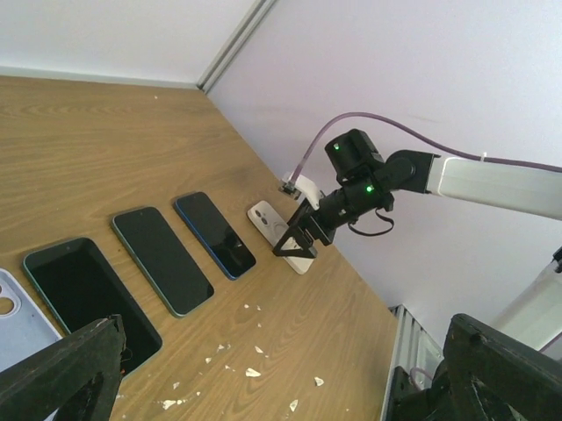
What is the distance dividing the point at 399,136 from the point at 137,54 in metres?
0.538

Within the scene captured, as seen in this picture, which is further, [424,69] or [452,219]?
[452,219]

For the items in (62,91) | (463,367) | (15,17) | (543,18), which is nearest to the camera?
(463,367)

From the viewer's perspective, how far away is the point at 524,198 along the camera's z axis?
424mm

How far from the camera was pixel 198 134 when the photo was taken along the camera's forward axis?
67.3 cm

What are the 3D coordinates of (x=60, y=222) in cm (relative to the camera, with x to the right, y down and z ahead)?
(-23.6, 0.9, 36.7)

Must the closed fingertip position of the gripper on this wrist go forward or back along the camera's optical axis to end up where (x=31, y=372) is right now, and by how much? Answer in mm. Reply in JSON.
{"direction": "back", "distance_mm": 31}

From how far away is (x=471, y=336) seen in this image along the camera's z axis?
0.265 feet

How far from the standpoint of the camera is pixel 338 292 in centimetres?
67.0

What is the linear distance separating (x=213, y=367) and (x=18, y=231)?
0.245 m

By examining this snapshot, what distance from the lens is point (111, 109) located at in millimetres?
539

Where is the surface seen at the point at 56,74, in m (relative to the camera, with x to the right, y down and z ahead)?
(-0.337, -0.210, 0.514)

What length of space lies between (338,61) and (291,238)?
1.332 feet

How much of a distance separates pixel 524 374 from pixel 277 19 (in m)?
0.835

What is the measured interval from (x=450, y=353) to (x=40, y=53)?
23.97 inches

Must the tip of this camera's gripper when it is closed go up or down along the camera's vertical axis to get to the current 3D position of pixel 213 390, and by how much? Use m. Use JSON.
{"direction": "down", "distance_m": 0.157}

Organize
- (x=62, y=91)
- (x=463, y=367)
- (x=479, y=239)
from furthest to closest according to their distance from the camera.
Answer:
1. (x=479, y=239)
2. (x=62, y=91)
3. (x=463, y=367)

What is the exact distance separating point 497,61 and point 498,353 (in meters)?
0.726

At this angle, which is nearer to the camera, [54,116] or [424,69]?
[54,116]

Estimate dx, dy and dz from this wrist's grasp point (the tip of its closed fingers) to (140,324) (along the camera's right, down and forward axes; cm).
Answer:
(-14.3, 7.9, 25.6)

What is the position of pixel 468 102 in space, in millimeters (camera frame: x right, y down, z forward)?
(365, -217, 660)

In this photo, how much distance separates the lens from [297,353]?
1.614ft

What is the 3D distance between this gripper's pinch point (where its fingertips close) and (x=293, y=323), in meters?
0.451

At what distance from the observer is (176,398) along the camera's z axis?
13.29 inches

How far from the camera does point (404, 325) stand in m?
0.774

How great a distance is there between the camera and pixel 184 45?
0.694 m

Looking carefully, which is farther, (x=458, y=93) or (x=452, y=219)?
(x=452, y=219)
